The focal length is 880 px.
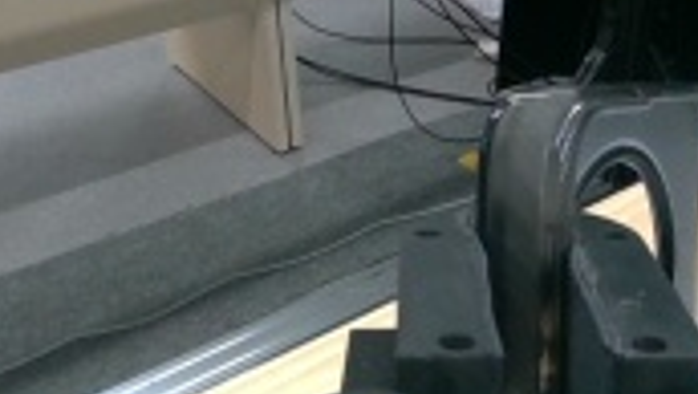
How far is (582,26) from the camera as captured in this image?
1.587m

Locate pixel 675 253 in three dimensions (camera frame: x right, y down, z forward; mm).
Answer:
(45, 8, 117)

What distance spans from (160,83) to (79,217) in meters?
0.553

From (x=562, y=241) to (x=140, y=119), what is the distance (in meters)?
2.043

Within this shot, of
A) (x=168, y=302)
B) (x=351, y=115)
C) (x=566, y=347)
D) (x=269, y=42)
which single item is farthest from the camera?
(x=351, y=115)

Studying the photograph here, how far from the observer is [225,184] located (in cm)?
181.4

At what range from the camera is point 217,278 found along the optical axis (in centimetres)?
157.1

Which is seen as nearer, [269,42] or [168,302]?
[168,302]

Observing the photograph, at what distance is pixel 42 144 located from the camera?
2010mm

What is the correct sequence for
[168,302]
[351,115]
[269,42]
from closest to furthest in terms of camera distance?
[168,302]
[269,42]
[351,115]

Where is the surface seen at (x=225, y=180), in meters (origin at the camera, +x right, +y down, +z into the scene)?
(-0.246, -0.032, 1.833)

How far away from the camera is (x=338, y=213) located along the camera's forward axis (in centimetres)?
170.5

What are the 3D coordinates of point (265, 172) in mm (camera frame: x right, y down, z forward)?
(-166, -49, 1844)

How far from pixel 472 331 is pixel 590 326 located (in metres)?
0.011

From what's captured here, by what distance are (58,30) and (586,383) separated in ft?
5.226

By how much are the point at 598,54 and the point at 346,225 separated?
1.839 feet

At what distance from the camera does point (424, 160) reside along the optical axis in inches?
72.26

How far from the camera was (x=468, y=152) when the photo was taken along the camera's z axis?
6.092ft

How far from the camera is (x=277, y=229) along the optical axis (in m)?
1.678

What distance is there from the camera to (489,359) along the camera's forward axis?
78 millimetres

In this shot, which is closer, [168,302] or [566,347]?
[566,347]

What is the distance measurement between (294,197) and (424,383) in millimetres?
1684
